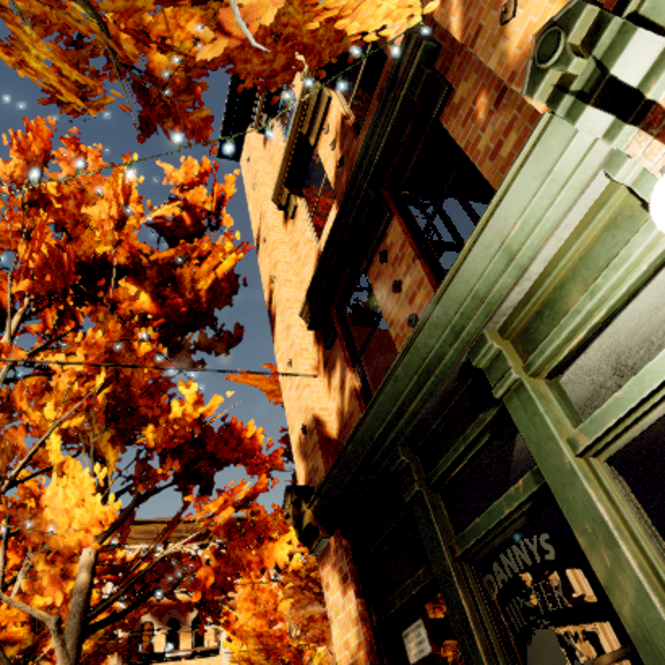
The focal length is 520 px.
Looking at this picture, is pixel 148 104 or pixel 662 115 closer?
pixel 662 115

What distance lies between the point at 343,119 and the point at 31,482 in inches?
523

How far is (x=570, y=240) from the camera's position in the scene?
3.24 metres

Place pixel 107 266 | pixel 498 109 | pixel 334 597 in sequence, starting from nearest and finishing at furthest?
1. pixel 498 109
2. pixel 334 597
3. pixel 107 266

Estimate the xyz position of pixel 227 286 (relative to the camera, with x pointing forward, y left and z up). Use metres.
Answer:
(8.61, 1.79, 0.78)

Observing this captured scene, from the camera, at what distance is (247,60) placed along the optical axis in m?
4.50

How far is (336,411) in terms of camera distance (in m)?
6.48

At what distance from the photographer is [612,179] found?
3.01 meters

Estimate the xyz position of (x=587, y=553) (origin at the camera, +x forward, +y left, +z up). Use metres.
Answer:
(2.96, -1.37, -1.20)

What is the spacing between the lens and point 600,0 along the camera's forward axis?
2.90 m

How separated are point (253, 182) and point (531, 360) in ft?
28.3

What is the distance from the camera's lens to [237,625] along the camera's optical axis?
16.7 metres

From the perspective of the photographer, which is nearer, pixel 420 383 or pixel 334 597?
pixel 420 383

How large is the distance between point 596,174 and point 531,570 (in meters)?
5.53

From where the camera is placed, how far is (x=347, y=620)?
5402mm

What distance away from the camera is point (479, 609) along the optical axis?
3853mm

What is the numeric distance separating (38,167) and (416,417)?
18.1 ft

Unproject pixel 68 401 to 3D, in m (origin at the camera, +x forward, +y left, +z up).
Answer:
(6.22, 3.30, -0.85)

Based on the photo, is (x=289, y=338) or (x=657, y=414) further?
(x=289, y=338)

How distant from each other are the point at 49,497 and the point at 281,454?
6.28 m

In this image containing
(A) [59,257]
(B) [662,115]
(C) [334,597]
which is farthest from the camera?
(A) [59,257]

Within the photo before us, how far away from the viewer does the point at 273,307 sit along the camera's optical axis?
341 inches

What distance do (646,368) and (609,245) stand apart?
0.74m
